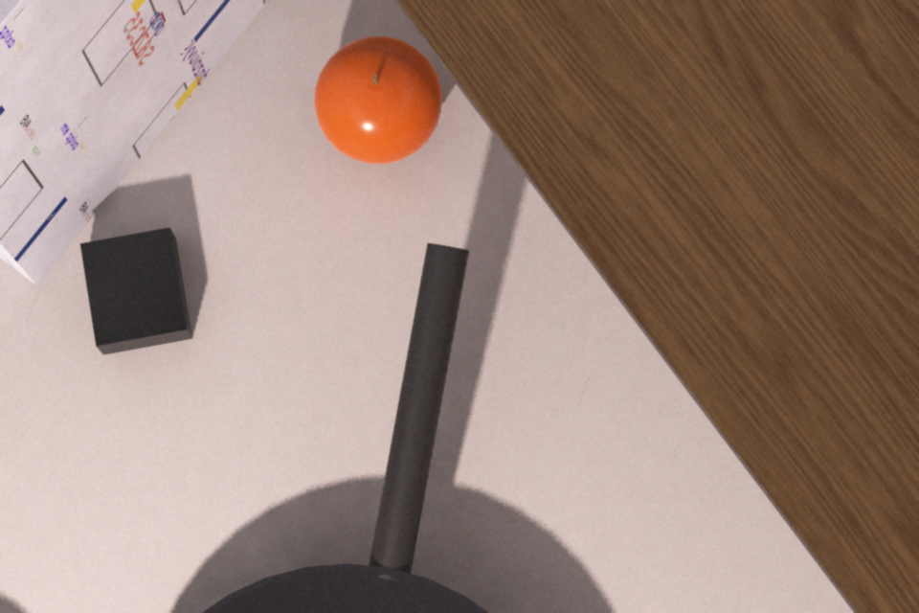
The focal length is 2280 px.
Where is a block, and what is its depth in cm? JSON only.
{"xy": [136, 291], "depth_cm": 120.5}
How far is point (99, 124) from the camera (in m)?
1.149
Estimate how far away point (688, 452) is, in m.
1.211
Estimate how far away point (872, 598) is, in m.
1.982
